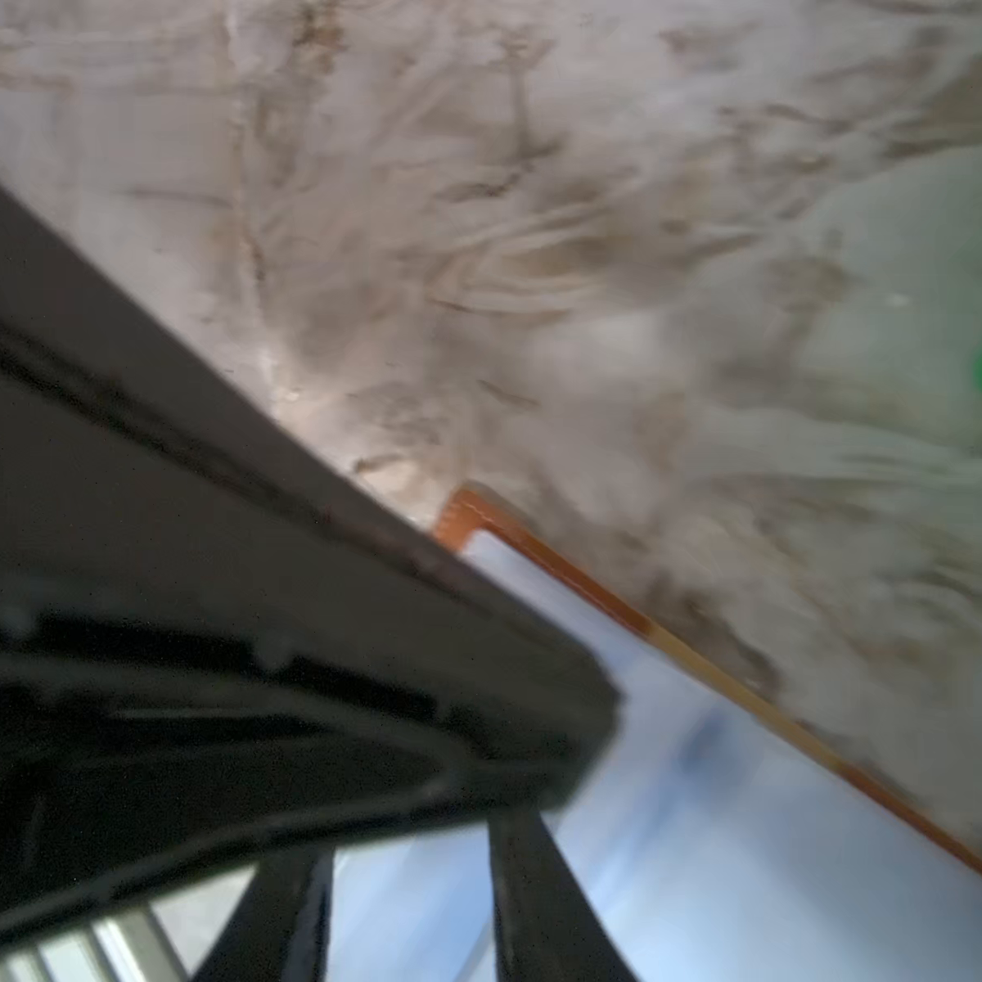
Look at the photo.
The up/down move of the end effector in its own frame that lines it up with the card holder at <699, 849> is 37 millimeters down.
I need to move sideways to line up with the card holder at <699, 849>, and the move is 65 millimeters right.
